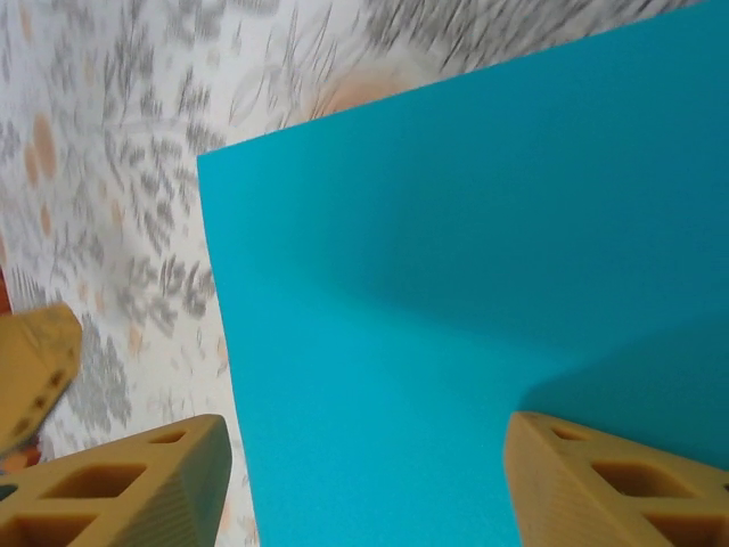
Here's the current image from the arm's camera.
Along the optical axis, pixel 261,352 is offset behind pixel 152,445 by 7.5 cm.
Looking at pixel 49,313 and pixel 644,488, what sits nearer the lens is pixel 644,488.
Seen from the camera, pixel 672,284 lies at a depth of 6.9 cm.
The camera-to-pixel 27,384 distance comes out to 18.1 cm.
